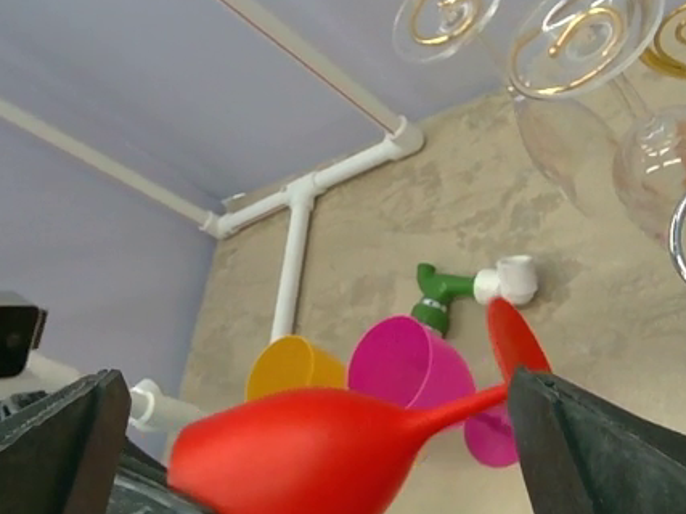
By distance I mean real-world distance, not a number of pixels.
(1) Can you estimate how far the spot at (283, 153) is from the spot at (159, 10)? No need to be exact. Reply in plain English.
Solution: About 292 mm.
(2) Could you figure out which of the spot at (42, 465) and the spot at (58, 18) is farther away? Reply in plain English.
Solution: The spot at (58, 18) is more distant.
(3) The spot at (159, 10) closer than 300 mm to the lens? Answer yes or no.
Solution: no
